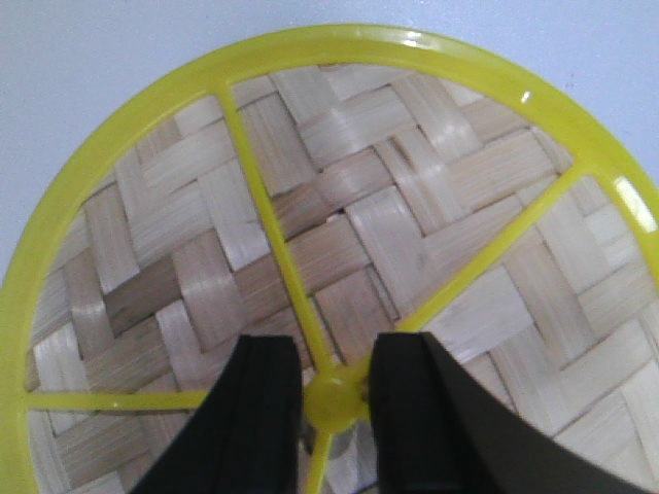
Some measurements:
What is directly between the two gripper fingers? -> the round yellow hub
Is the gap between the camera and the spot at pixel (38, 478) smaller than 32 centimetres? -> Yes
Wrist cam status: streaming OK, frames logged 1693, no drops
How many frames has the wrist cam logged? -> It has logged 1693 frames.
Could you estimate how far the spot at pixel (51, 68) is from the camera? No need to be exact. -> 31 centimetres
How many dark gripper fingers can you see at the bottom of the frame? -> There are two gripper fingers.
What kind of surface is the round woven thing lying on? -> It's on a plain, pale bluish-grey surface.
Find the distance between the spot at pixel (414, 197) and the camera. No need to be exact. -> 14 centimetres
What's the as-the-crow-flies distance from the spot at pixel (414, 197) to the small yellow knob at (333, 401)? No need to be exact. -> 6 centimetres
